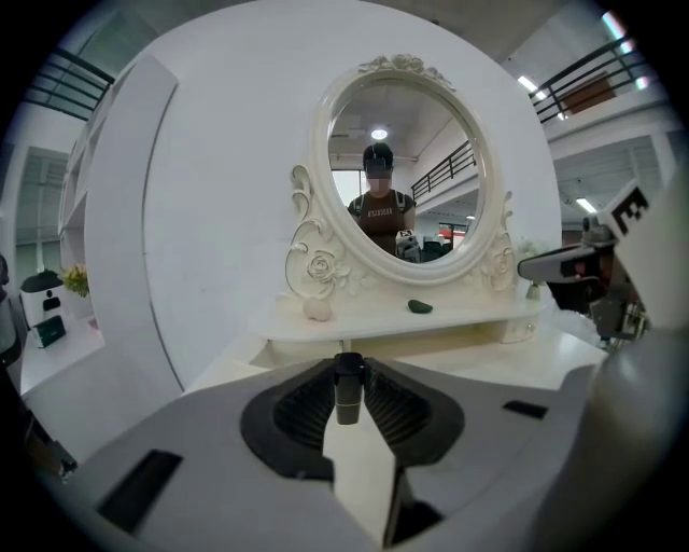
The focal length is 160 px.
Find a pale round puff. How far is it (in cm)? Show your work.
Pixel: (318, 308)
Edge pixels: (302, 307), (332, 312)
Size in the image = √((332 - 302)² + (312 - 307)²) = 30 px
Real size ≈ 5.7 cm
Distance from the camera = focal length · real size / size in the image = 160 · 5.7 / 30 = 30.4 cm
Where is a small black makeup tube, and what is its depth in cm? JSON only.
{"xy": [348, 394], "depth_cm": 9.6}
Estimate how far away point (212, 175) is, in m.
0.355
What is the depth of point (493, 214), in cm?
34.1
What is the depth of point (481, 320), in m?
0.275
